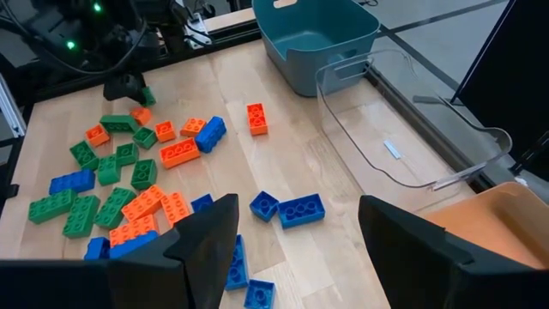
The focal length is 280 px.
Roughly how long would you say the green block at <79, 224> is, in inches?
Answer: 2.6
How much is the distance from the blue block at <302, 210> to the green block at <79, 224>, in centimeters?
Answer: 33.5
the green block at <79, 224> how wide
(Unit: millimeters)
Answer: 37
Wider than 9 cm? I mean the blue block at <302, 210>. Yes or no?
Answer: No
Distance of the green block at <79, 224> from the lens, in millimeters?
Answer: 416
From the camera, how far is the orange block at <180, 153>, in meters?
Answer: 0.485
